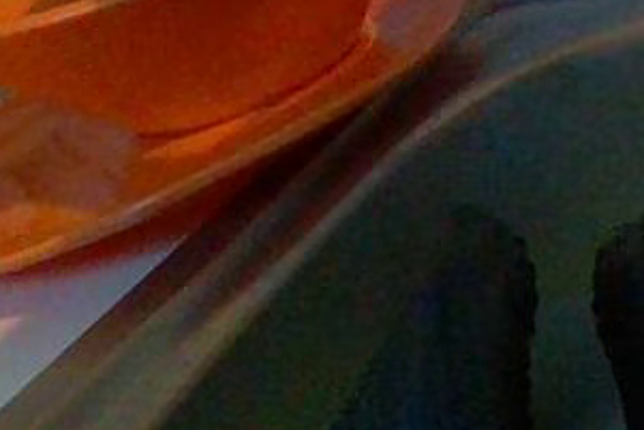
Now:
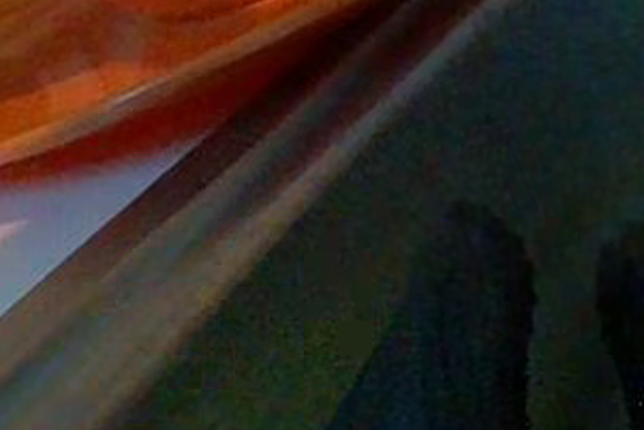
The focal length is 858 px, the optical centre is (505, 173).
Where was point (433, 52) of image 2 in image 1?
[361, 185]
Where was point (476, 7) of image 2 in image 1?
[398, 145]
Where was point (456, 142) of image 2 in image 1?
[383, 262]
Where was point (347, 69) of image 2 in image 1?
[286, 201]
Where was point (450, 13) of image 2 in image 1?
[376, 151]
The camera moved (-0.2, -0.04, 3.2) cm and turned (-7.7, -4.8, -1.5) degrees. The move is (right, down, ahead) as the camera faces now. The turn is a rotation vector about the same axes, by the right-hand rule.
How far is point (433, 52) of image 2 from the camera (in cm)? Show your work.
Match in image 1: (361, 185)
Lens distortion: small
Corrected for the turn = (361, 185) rotated by (7.7, 4.8, 1.5) degrees = (435, 67)
Parallax in y = 67 - 52 = 15 px
Pixels from centre = 67 - 173 = -106 px
Depth = (focal length * move down - pixels from centre * move ahead) / parallax = (858 * (-0.04) - (-106) * 3.2) / 15 = (-34.32 - (-339.2)) / 15 = 304.88 / 15 = 20.3 cm
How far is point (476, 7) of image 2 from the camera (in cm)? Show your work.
Match in image 1: (398, 145)
Lens distortion: small
Corrected for the turn = (398, 145) rotated by (7.7, 4.8, 1.5) degrees = (472, 27)
Parallax in y = 27 - 7 = 20 px
Pixels from centre = 27 - 173 = -146 px
Depth = (focal length * move down - pixels from centre * move ahead) / parallax = (858 * (-0.04) - (-146) * 3.2) / 20 = (-34.32 - (-467.2)) / 20 = 432.88 / 20 = 21.6 cm
